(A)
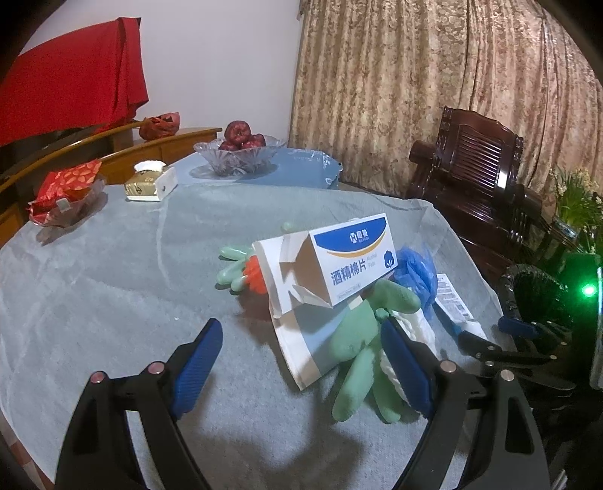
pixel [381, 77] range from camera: 151 centimeters
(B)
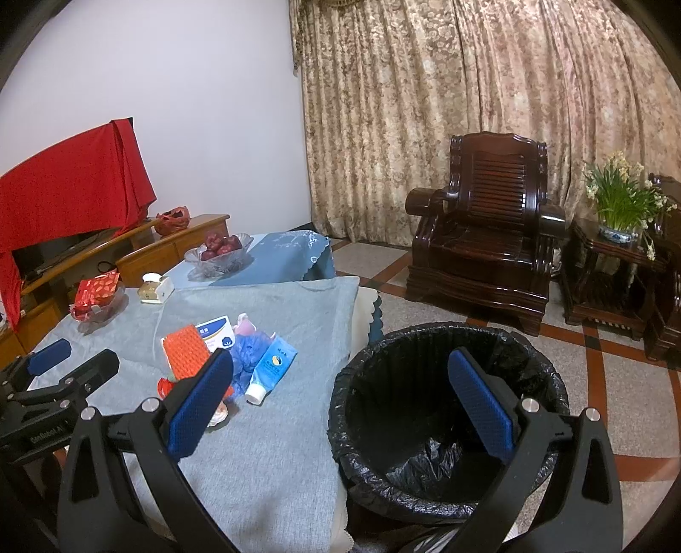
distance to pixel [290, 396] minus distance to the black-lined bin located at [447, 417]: -8 centimeters
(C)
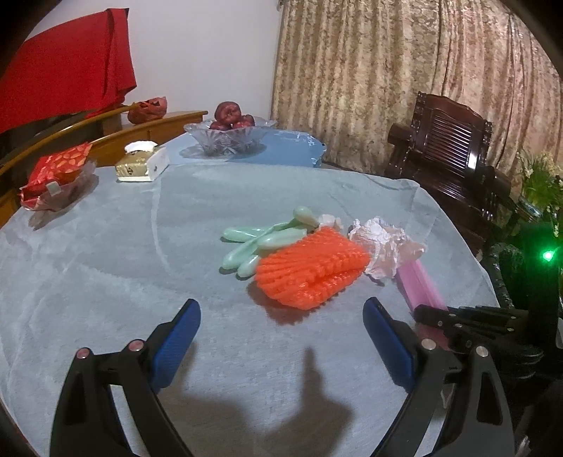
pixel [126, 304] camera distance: 17 centimeters
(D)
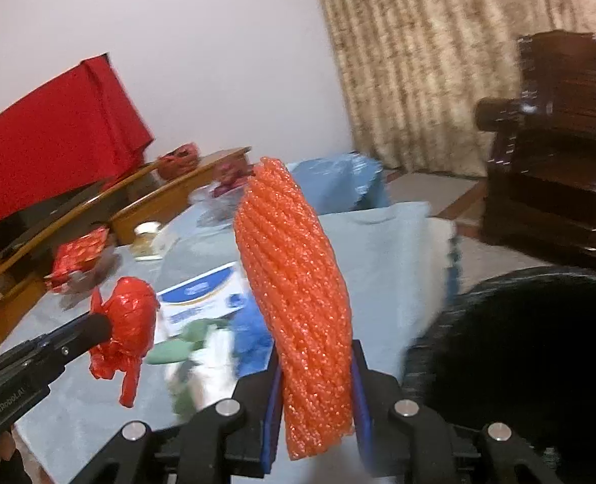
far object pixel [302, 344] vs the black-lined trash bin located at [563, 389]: The black-lined trash bin located at [563, 389]
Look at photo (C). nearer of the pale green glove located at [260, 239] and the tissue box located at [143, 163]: The pale green glove
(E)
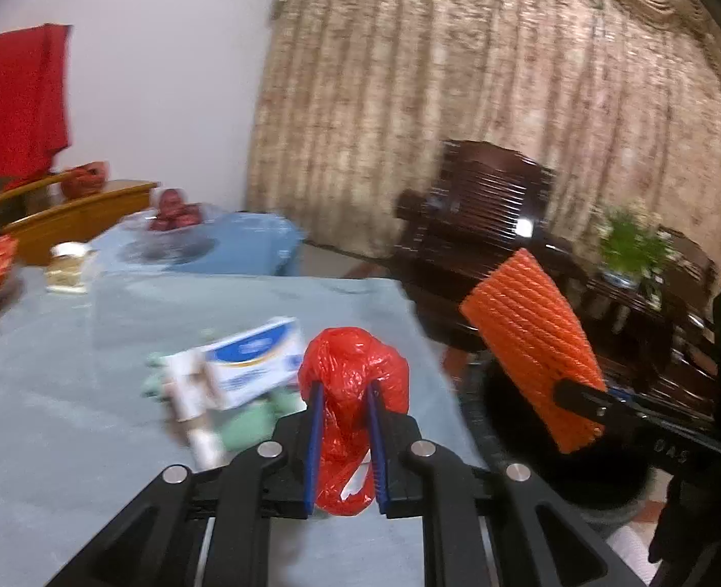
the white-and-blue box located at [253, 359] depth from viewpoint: 25 centimeters
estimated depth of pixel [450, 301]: 134 centimeters
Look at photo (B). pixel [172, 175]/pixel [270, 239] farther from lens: Pixel [172, 175]
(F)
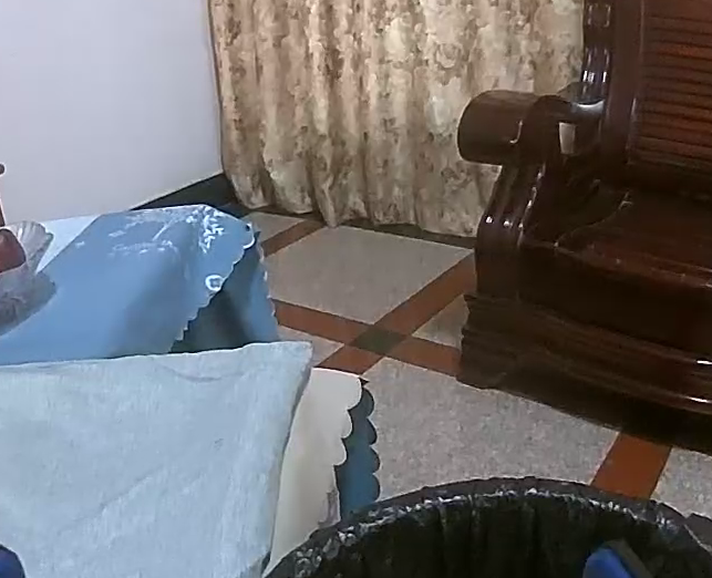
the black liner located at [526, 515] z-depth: 43 centimeters
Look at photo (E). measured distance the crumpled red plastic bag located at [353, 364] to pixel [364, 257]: 222 centimeters
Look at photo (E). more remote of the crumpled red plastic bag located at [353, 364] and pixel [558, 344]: Pixel [558, 344]
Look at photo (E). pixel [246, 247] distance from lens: 74 centimeters
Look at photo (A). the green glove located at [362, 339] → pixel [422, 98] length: 211 centimeters
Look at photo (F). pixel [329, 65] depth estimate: 237 centimeters
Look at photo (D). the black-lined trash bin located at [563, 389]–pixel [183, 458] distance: 44 centimeters
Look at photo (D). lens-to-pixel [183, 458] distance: 5 centimeters
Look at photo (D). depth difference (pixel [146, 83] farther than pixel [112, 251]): 79 centimeters
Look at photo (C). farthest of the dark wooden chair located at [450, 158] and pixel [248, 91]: Pixel [248, 91]
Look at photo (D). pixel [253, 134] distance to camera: 207 centimeters
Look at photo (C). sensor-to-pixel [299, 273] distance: 16 centimeters
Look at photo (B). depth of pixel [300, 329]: 52 centimeters
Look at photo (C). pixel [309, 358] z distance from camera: 15 centimeters
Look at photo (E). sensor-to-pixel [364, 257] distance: 232 centimeters
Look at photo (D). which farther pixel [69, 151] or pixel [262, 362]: Pixel [69, 151]
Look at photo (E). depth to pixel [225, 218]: 95 centimeters
